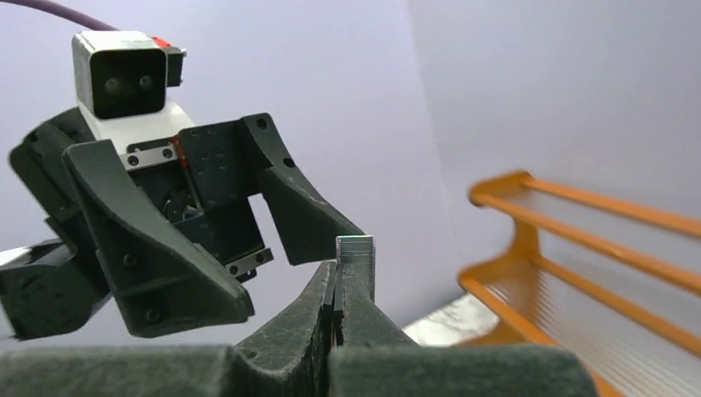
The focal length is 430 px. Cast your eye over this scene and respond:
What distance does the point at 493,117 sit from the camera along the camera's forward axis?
2.434ft

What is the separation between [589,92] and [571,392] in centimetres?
64.1

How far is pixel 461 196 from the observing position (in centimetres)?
89.5

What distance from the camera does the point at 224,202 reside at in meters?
0.265

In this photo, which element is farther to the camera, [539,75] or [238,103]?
[238,103]

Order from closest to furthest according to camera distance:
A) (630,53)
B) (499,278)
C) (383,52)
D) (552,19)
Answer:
(630,53) < (552,19) < (499,278) < (383,52)

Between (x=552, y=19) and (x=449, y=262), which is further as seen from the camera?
(x=449, y=262)

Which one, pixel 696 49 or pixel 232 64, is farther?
pixel 232 64

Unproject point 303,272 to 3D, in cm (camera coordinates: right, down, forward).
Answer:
(-8.9, 14.1, 81.6)

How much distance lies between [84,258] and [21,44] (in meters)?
0.478

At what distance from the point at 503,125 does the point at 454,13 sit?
21.0 cm

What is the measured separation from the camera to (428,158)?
2.991ft

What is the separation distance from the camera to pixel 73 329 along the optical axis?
11.99 inches

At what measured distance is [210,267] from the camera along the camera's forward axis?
0.189 meters

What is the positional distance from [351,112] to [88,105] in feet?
1.992

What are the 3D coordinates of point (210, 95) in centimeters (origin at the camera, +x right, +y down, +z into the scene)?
(-22.7, -16.7, 71.1)

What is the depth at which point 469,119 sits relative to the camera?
800mm

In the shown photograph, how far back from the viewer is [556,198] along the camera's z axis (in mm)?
622

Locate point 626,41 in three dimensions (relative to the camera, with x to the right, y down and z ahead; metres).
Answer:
(0.328, -0.187, 0.512)

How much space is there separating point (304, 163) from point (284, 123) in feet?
0.260

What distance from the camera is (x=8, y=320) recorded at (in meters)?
0.304

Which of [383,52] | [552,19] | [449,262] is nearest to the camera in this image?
[552,19]

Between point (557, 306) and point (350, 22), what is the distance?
0.594m
